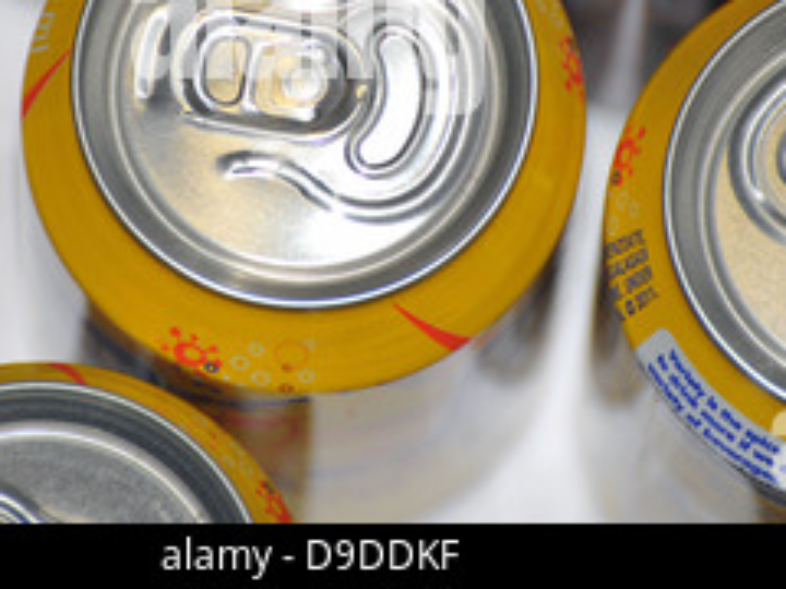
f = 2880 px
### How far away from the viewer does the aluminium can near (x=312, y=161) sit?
Approximately 33.7 cm.

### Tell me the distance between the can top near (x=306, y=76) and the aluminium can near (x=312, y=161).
Approximately 1.0 cm.

